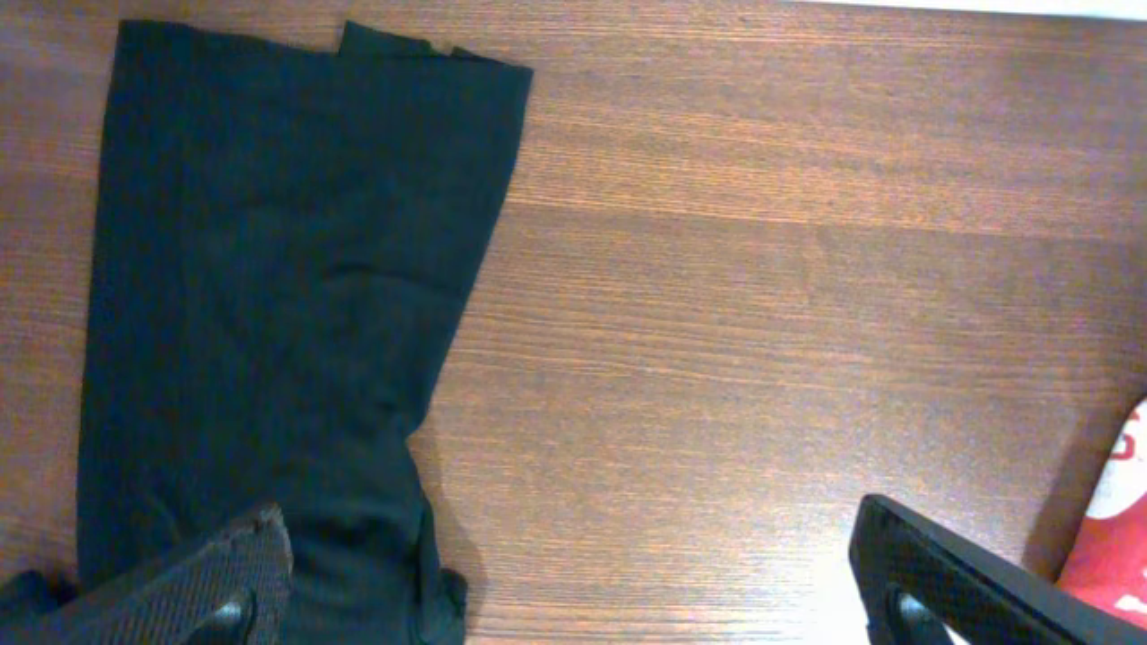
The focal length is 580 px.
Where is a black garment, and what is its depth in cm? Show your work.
Location: (305, 167)
Edges: (91, 305), (446, 348)
Size in the image = sqrt((446 - 91)^2 + (348 - 305)^2) = 358 px
Real size ≈ 22.4 cm
Distance from the camera = focal length * real size / size in the image = 580 * 22.4 / 358 = 36.3 cm
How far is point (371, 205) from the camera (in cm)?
36.5
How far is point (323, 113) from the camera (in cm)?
36.9
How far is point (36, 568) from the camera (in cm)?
34.9
